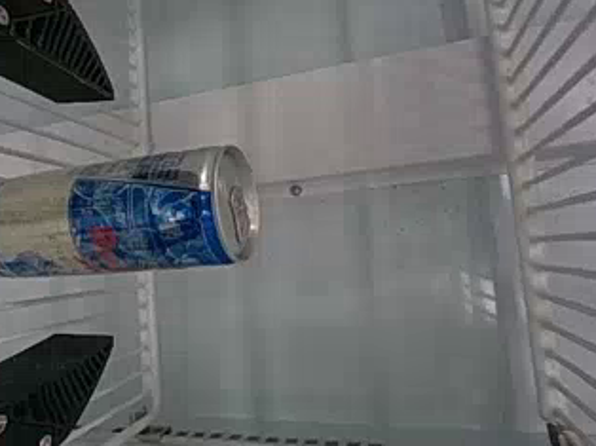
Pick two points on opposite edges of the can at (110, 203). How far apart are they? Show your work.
Real span ~ 4.7 cm
Endpoints: (106, 164), (119, 270)
Span in pixels = sqrt((119 - 106)**2 + (270 - 164)**2) = 107 px
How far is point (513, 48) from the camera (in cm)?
25.6
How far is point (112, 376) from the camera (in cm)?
34.1
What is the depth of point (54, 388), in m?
0.125
